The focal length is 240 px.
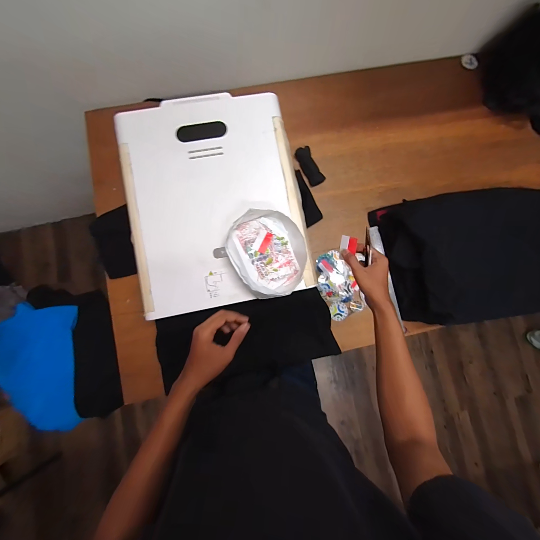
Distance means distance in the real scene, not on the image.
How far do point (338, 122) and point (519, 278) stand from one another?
0.730 metres

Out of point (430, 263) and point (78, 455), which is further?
point (78, 455)

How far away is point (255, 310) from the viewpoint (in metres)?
0.731

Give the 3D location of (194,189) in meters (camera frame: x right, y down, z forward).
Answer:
(-0.182, -0.192, 0.581)

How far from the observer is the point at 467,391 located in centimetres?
149.1

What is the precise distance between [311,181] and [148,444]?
749 mm

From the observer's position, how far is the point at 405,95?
2.714ft

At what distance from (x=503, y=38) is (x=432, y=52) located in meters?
0.204

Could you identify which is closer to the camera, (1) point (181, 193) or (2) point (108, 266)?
(1) point (181, 193)

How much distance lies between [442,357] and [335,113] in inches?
60.29

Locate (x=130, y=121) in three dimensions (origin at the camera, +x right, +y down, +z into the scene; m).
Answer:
(-0.335, -0.356, 0.582)

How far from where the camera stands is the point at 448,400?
1.489 m

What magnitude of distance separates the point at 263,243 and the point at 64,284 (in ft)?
5.104

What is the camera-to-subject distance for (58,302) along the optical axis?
0.839 meters

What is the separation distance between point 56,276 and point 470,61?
222.8 centimetres

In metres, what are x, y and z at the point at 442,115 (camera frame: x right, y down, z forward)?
(0.581, -0.521, 0.819)

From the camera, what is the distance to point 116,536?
31.6 centimetres

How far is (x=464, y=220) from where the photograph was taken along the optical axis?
29.10 inches

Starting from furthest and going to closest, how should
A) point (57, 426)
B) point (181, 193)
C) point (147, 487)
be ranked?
point (57, 426) → point (181, 193) → point (147, 487)

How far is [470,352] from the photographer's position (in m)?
1.527

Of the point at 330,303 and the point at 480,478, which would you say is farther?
the point at 480,478

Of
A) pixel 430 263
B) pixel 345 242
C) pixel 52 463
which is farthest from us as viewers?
pixel 52 463

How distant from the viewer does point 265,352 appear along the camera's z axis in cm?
72.8
